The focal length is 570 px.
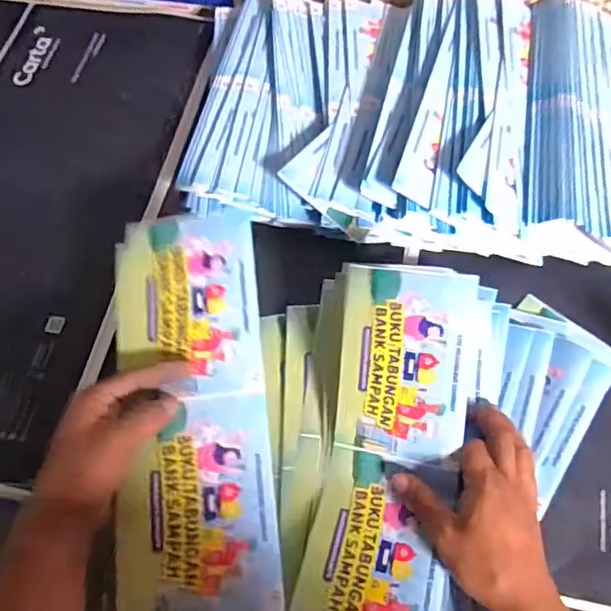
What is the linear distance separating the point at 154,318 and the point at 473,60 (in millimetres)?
426

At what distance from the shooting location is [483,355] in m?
0.515

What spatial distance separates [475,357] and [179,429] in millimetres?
259

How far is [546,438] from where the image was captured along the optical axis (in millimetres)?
490

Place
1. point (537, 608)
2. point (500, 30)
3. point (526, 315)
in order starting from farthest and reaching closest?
point (500, 30), point (526, 315), point (537, 608)

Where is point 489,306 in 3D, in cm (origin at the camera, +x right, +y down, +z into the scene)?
(17.2, 0.0, 53.2)

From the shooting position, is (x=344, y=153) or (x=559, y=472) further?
(x=344, y=153)

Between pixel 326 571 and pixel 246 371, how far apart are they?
0.539 ft

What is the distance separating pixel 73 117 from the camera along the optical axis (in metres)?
0.708

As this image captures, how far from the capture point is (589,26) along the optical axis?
2.028 ft

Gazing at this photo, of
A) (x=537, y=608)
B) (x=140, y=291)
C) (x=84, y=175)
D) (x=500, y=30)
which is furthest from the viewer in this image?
(x=84, y=175)

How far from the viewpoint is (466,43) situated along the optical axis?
61.3 centimetres

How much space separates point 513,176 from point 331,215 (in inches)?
7.20

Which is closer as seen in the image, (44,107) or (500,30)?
(500,30)

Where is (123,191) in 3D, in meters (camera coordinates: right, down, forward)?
(-0.215, -0.136, 0.682)

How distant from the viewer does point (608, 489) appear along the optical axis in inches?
19.25

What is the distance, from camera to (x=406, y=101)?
59.3 cm

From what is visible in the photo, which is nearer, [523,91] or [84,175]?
[523,91]

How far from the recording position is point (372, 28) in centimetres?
66.6

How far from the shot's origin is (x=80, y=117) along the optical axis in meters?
0.710

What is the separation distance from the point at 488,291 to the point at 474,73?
0.235m

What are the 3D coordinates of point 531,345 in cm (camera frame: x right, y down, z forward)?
(20.8, 3.6, 52.5)

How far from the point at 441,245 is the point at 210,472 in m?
0.319
